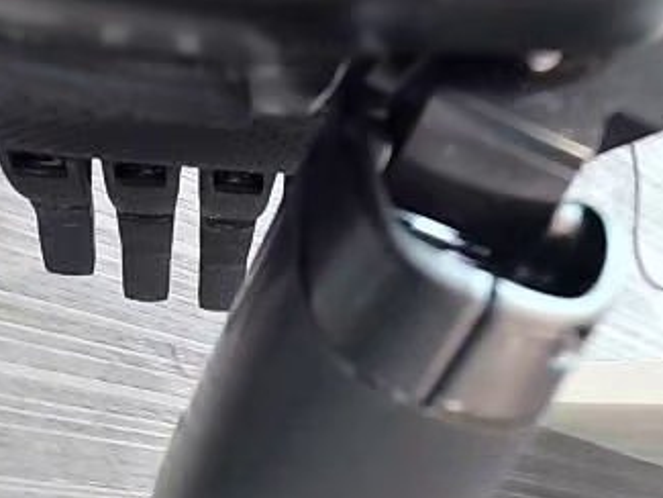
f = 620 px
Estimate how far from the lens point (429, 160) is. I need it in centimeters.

That's 5.6 centimeters.

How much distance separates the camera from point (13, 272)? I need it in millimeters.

That's 606 millimeters.

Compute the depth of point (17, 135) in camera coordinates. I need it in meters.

About 0.074 meters.

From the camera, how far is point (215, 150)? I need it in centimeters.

8.3 centimeters or so.

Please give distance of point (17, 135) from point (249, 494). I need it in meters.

Estimated: 0.051 meters.

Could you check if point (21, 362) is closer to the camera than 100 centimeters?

Yep

